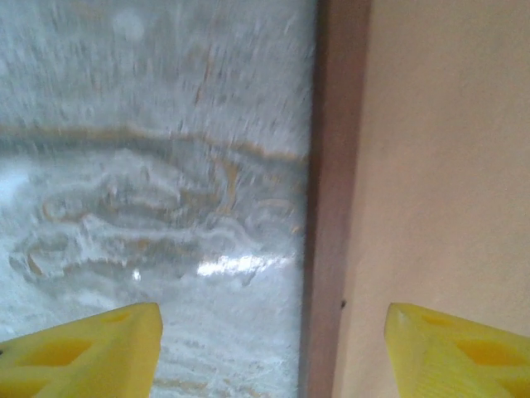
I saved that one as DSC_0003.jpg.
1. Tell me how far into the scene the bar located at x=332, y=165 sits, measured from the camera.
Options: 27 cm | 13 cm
13 cm
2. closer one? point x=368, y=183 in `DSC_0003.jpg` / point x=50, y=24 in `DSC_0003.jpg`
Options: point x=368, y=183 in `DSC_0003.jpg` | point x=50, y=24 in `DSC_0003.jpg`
point x=50, y=24 in `DSC_0003.jpg`
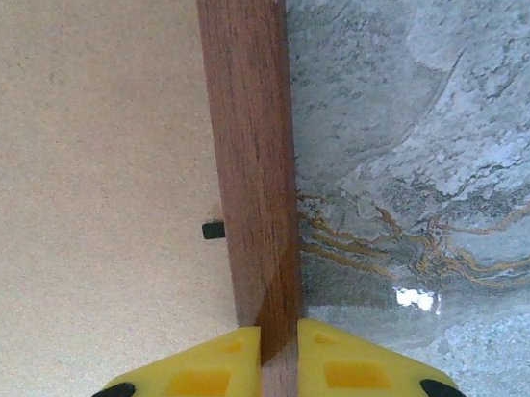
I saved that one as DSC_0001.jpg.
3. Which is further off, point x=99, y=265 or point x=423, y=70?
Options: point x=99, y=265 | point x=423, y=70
point x=99, y=265
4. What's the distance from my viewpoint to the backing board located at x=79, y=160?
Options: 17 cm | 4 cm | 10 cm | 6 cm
10 cm
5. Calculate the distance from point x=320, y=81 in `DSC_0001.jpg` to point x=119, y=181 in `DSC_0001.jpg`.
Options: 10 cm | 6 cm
6 cm
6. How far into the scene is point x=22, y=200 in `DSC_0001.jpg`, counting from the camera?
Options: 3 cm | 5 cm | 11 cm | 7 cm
11 cm
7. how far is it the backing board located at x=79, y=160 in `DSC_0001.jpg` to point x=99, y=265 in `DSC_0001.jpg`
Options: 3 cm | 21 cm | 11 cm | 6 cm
3 cm
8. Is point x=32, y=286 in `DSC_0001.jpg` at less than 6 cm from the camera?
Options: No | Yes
No
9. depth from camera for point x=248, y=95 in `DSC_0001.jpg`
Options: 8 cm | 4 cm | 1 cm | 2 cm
8 cm
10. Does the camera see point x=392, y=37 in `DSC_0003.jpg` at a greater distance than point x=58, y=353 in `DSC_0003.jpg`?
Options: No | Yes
Yes
